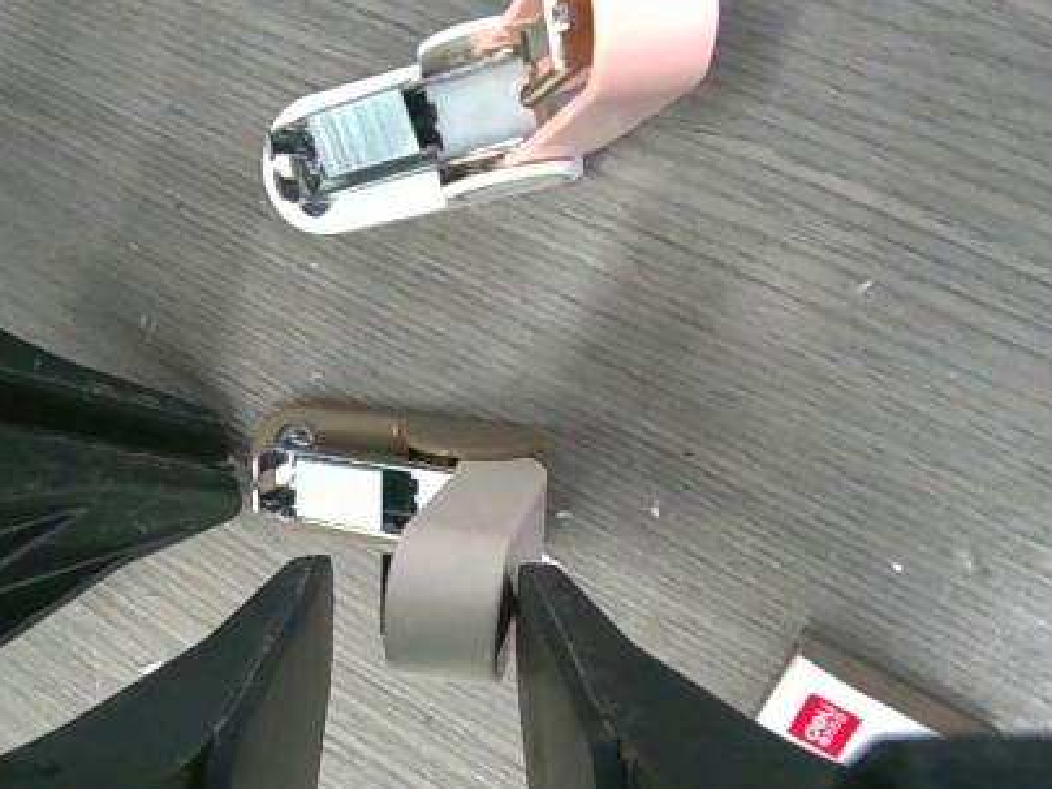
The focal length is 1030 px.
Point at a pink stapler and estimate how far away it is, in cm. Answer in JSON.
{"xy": [498, 110], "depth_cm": 17.6}
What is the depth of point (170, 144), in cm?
22.5
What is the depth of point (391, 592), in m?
0.136
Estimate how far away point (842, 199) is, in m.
0.177
